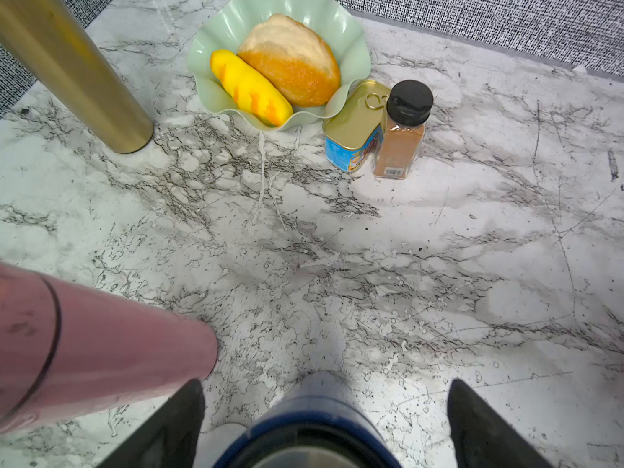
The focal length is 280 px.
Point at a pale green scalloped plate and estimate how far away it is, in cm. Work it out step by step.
Pixel: (213, 34)
Edges: (195, 80), (365, 37)
Apparent size = √((365 − 195)² + (80 − 37)²) = 175 px
Actual size ≈ 21.7 cm
Distance = focal length × actual size / apparent size = 280 × 21.7 / 175 = 34.7 cm
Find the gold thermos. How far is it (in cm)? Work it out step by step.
Pixel: (60, 59)
Edges: (28, 71), (76, 20)
Apparent size = √((76 − 28)² + (71 − 20)²) = 70 px
Actual size ≈ 6.3 cm
Distance = focal length × actual size / apparent size = 280 × 6.3 / 70 = 25.2 cm
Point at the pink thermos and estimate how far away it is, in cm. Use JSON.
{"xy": [83, 350], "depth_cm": 13.1}
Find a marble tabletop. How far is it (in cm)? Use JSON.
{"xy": [475, 260], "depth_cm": 30.8}
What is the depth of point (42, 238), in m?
0.327
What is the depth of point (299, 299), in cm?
30.1
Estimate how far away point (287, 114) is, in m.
0.334
